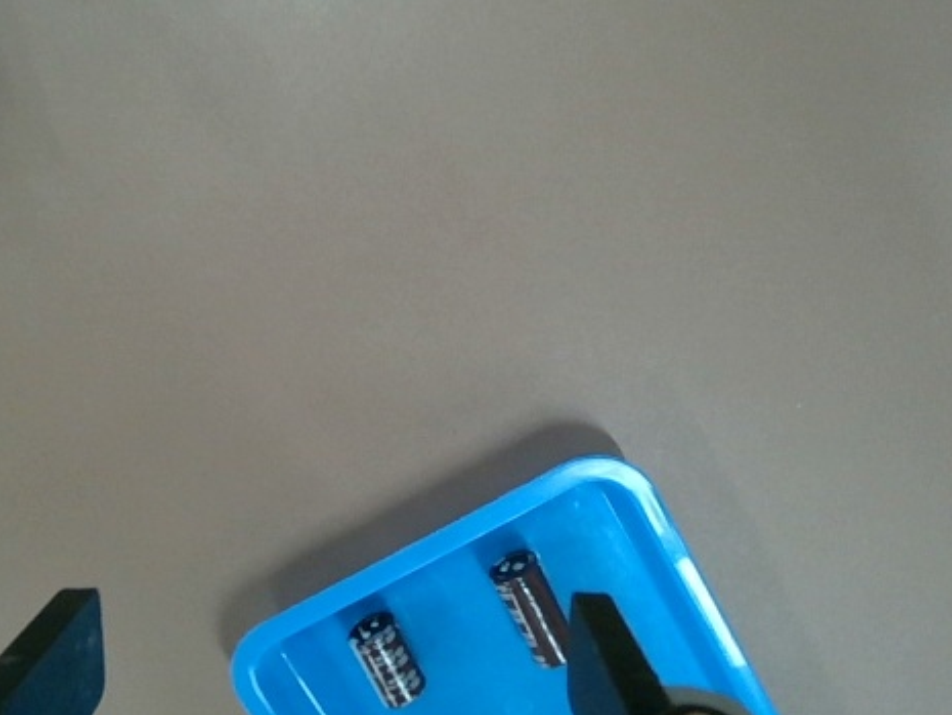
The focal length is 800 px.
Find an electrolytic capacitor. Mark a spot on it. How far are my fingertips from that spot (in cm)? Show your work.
Where the fingertips would meet: at (335, 634), depth ≈ 16.4 cm
Electrolytic capacitor: at (381, 648), depth ≈ 44.8 cm
Forward = object depth - fingertip depth = 44.8 - 16.4 = 28.4 cm
Right of the fingertips ≈ 0.8 cm
Down from the fingertips ≈ 11.5 cm
Distance = √(forward² + right² + down²) = √(28.4² + 0.8² + 11.5²) = 30.7 cm
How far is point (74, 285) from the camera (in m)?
0.443
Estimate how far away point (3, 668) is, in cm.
11.9
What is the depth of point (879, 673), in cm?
48.0
